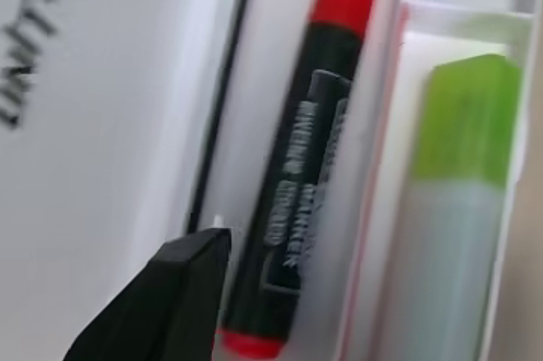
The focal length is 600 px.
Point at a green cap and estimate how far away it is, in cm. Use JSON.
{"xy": [466, 139], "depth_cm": 15.5}
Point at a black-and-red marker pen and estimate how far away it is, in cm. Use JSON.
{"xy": [260, 308], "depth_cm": 15.5}
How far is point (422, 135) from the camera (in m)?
0.165
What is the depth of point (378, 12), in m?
0.175
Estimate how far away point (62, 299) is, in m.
0.139
